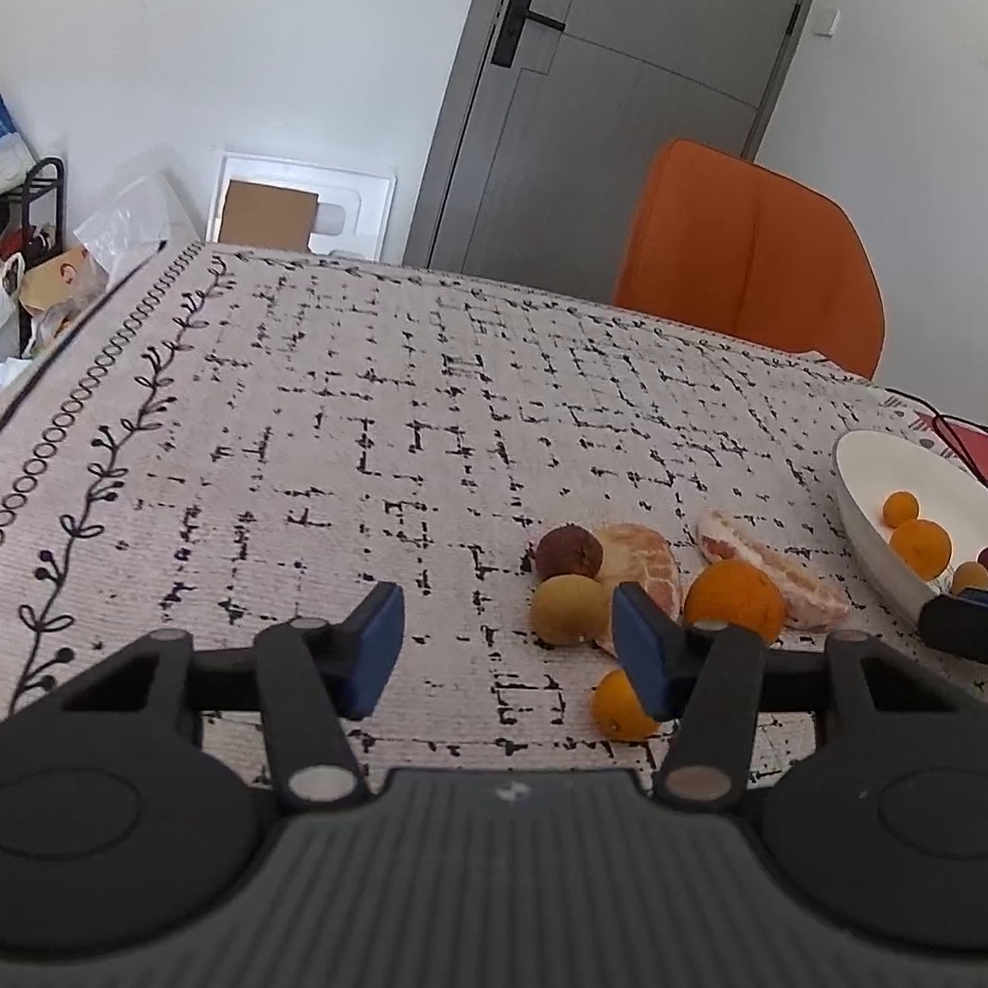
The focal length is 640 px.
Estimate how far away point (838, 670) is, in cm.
8.1
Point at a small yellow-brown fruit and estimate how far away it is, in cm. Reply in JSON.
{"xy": [568, 605], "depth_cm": 21.6}
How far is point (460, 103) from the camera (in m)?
1.464
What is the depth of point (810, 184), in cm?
141.7
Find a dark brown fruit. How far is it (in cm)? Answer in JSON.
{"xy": [568, 551], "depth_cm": 23.9}
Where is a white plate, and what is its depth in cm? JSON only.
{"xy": [873, 465], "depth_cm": 37.8}
